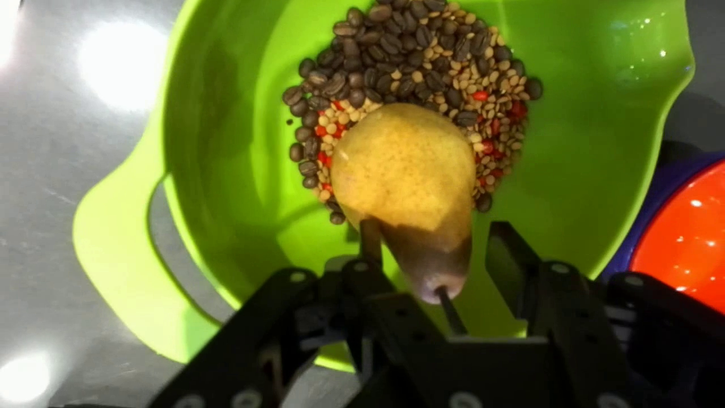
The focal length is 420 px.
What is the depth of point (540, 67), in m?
0.203
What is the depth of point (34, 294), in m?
0.233
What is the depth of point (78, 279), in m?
0.234
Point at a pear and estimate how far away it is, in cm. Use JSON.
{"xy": [405, 170], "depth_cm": 17.0}
